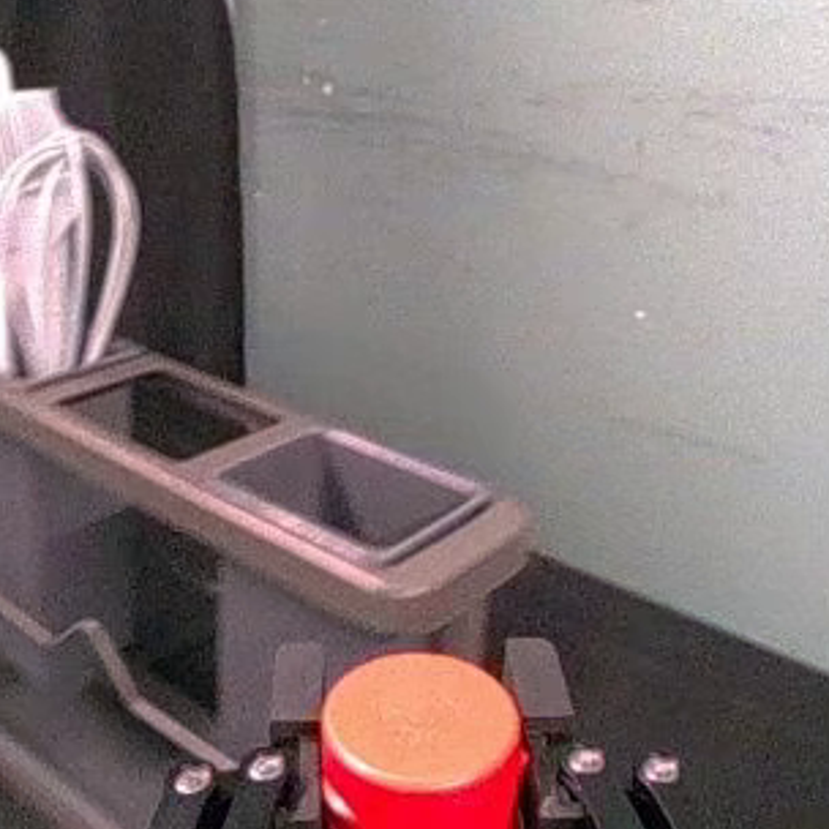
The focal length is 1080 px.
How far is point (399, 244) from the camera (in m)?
0.984
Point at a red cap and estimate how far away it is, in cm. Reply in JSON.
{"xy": [418, 764], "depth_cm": 12.5}
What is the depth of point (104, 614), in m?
0.407
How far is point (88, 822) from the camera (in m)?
0.377
